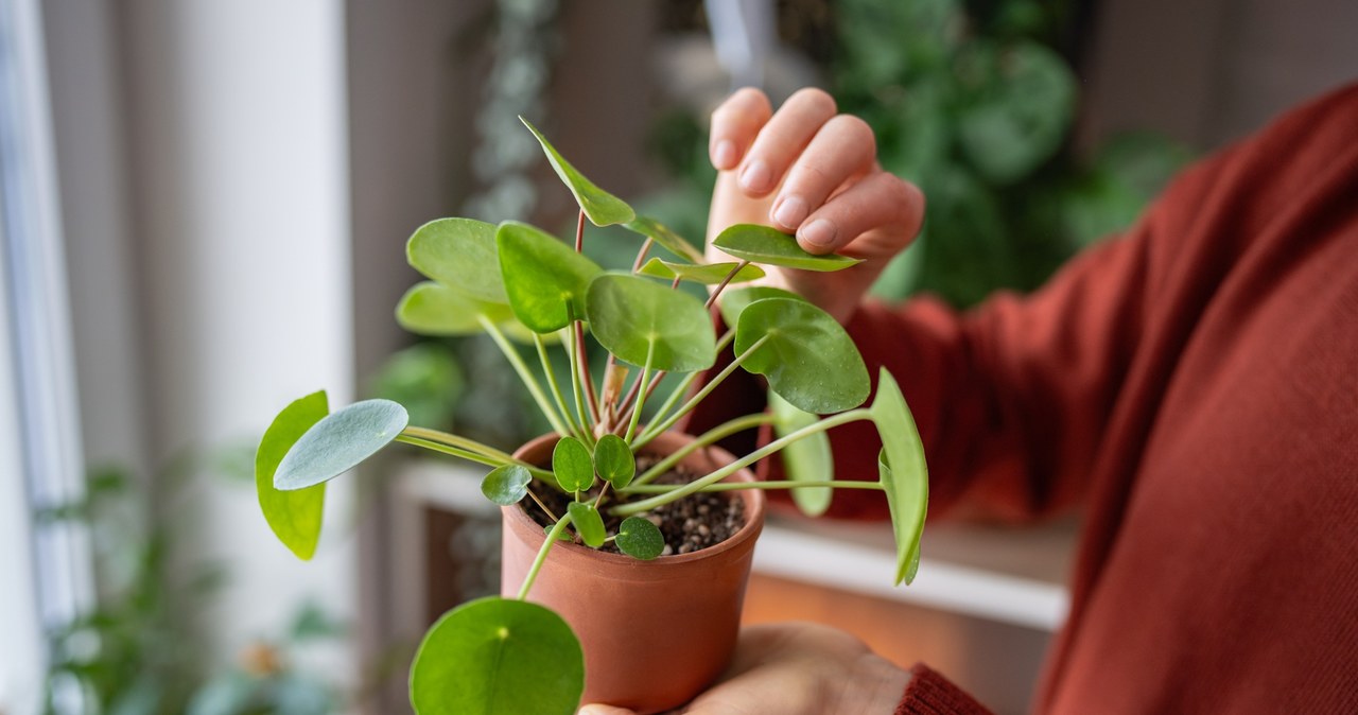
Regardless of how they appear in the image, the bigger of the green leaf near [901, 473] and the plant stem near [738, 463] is the plant stem.
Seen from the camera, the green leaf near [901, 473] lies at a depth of 40 centimetres.
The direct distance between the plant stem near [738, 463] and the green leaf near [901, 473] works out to 8 centimetres.
